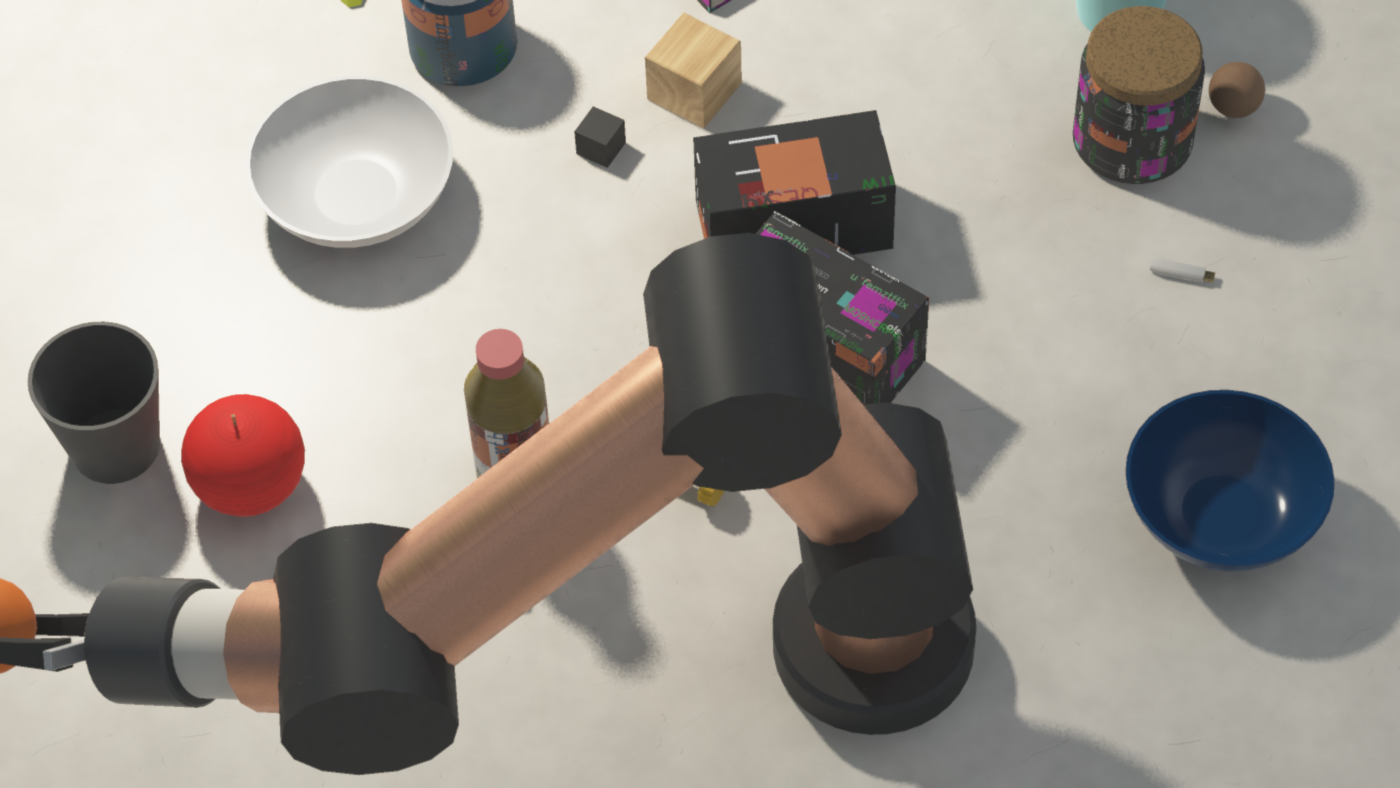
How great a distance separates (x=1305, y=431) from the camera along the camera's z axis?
2.150 meters

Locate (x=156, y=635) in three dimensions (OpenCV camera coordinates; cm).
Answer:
(-30.9, 13.7, 187.8)

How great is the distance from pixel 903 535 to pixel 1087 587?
0.254 metres

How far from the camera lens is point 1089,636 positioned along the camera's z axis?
6.953ft

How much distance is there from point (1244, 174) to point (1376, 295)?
13.3 cm

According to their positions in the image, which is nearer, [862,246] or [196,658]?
[196,658]

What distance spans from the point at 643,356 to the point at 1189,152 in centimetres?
63.8

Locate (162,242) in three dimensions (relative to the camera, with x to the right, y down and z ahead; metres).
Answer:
(-0.376, -0.106, 2.310)

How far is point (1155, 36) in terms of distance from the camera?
88.93 inches

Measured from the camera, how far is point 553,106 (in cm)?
236.8

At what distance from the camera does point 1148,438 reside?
2.159 metres

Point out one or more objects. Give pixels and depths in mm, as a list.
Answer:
- bottle (502, 398): 2090 mm
- cup (100, 398): 2218 mm

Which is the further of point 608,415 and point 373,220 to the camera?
point 373,220

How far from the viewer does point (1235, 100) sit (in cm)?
232.0

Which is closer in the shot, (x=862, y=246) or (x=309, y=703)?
(x=309, y=703)

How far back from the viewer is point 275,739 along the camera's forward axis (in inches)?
82.36

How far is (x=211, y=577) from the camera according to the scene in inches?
84.99

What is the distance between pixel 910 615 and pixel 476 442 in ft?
1.082
